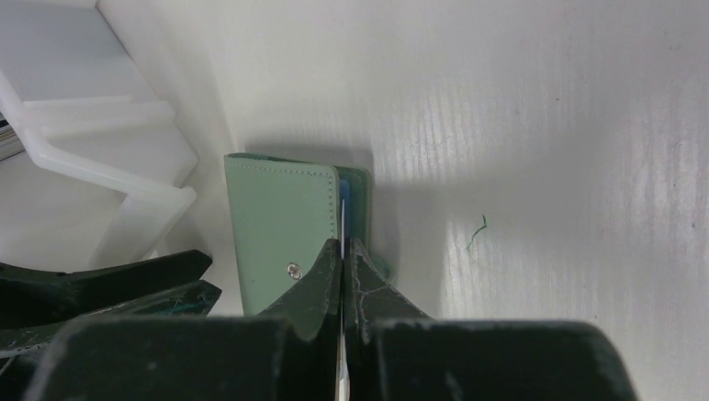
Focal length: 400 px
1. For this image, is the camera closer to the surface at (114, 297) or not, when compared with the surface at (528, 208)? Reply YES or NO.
NO
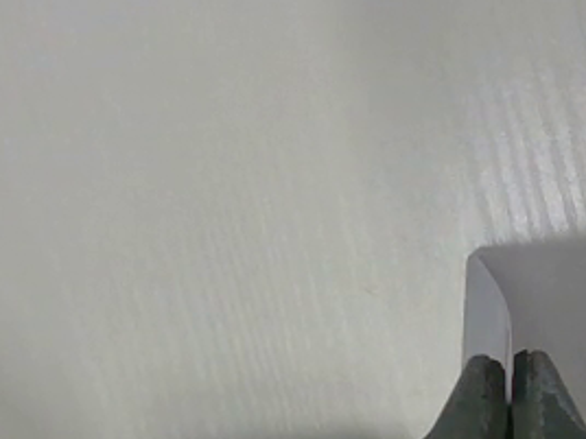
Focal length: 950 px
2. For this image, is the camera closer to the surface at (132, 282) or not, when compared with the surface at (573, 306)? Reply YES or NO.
NO
